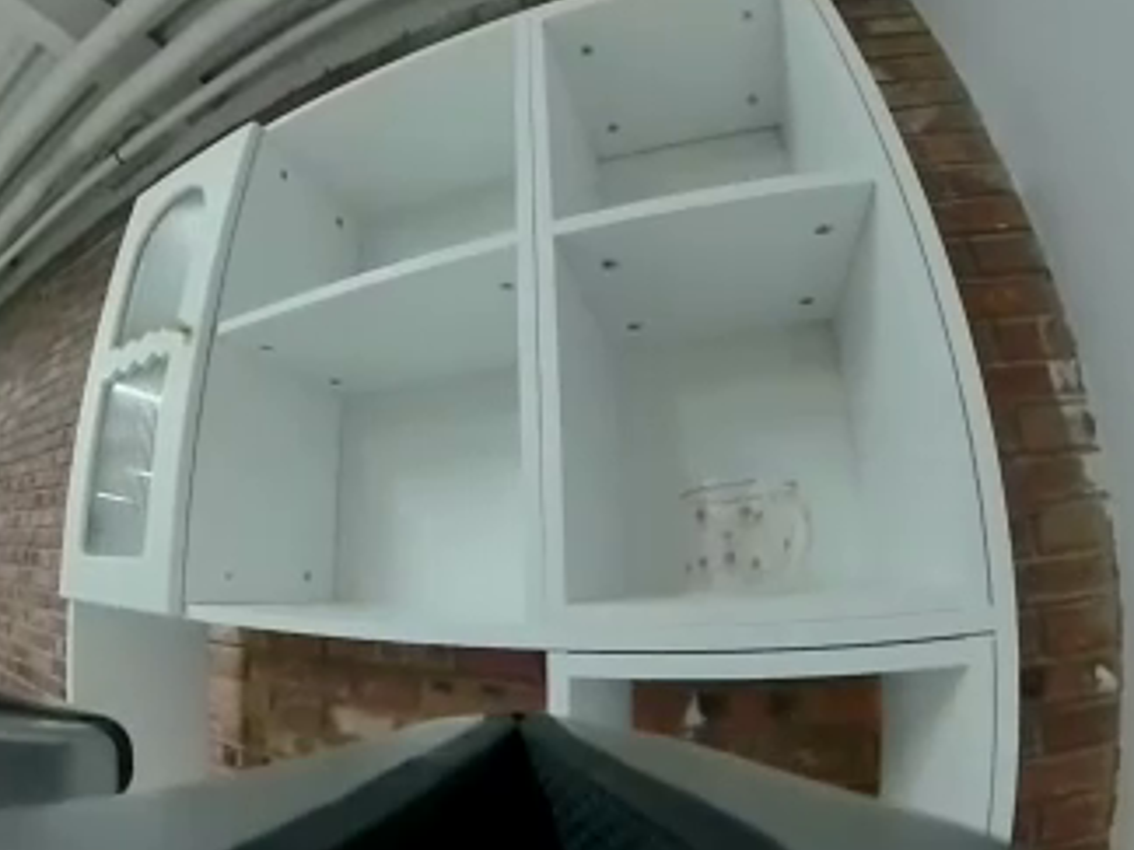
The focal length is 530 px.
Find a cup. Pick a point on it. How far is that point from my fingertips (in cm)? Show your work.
Where the fingertips would meet: pixel (483, 703), depth ≈ 10.7 cm
Cup: pixel (747, 533), depth ≈ 53.3 cm
Ahead = object depth - fingertip depth = 53.3 - 10.7 = 42.6 cm
Right of the fingertips ≈ 25.2 cm
Down from the fingertips ≈ 3.1 cm
Distance = √(ahead² + right² + down²) = √(42.6² + 25.2² + 3.1²) = 49.6 cm
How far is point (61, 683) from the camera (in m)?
1.106
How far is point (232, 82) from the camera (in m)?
1.155
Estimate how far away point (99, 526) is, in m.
0.585
